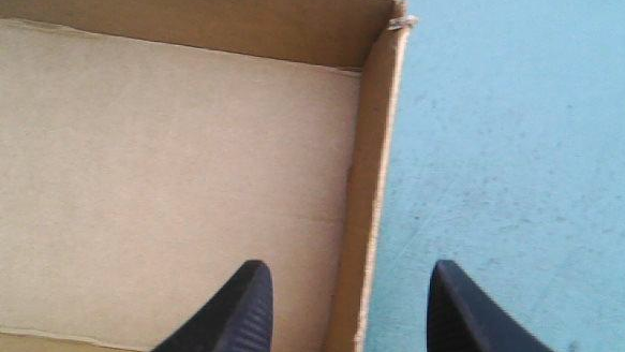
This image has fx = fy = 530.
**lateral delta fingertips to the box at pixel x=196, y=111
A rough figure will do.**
It's 84 mm to the left.

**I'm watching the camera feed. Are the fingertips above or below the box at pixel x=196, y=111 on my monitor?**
In the photo, the fingertips are below the box at pixel x=196, y=111.

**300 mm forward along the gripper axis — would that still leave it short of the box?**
no

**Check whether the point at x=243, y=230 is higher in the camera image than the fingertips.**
Yes.

